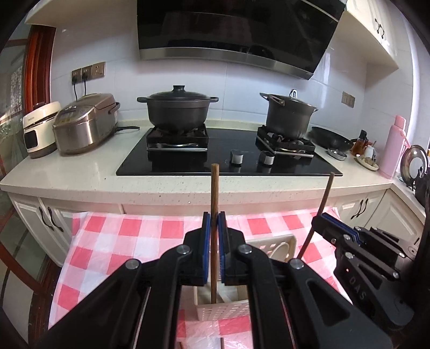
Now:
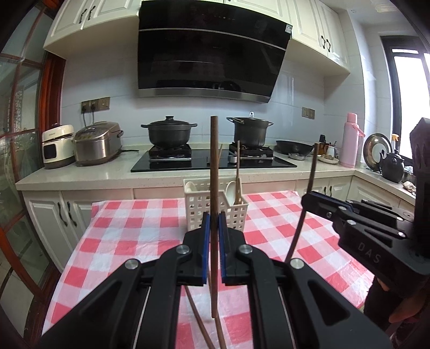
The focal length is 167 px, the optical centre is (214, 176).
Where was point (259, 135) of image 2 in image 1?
[301, 124]
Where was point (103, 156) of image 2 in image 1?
[90, 142]
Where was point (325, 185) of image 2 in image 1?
[362, 198]
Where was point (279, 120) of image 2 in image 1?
[318, 102]
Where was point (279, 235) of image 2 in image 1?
hidden
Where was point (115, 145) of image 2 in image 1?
[106, 125]
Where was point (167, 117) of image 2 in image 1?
[175, 87]
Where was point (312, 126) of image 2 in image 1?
[350, 116]
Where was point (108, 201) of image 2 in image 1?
[91, 213]
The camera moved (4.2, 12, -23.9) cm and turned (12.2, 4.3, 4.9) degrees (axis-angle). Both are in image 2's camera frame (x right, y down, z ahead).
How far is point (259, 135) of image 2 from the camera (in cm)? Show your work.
Match in image 1: (301, 124)
Lens distortion: too large to triangulate
Estimated depth ≈ 86.7 cm
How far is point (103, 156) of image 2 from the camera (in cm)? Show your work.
Match in image 1: (90, 142)
Lens distortion: too large to triangulate
Estimated depth ≈ 71.8 cm
